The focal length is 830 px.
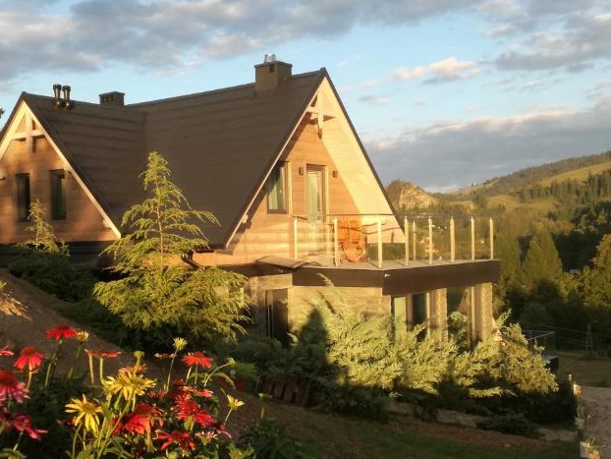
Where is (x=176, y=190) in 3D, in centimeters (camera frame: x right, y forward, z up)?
(-168, 1068, 51)

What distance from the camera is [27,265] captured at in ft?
46.3

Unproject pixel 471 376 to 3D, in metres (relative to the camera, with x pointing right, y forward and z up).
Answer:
(2.93, 14.68, -2.61)

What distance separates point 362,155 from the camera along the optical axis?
19.9m

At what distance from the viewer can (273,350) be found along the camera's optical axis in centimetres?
1294

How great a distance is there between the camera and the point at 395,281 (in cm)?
1616

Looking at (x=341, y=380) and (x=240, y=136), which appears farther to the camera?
(x=240, y=136)

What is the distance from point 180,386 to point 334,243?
14336mm

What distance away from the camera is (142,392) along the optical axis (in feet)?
12.6

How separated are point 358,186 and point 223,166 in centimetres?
466

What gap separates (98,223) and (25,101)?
11.1ft

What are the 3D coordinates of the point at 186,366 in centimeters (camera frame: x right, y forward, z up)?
(-151, 1034, -173)

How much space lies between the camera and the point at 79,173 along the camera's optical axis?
660 inches

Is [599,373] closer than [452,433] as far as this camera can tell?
No

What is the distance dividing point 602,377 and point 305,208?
20.8m

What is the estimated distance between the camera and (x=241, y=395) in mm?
9830

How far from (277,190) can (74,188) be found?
438 cm

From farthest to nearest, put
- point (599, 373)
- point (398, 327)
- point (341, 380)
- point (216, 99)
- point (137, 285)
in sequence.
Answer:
point (599, 373) → point (216, 99) → point (398, 327) → point (341, 380) → point (137, 285)

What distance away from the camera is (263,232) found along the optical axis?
57.2 feet

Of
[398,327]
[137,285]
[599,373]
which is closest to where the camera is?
[137,285]

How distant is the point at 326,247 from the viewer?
774 inches

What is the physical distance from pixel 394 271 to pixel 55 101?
861 centimetres

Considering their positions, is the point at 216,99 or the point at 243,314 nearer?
the point at 243,314
